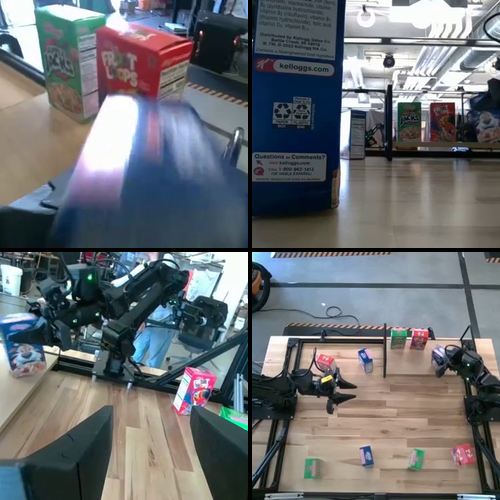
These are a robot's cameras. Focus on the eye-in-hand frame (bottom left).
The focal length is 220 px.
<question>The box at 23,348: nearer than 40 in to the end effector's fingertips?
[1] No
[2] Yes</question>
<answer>2</answer>
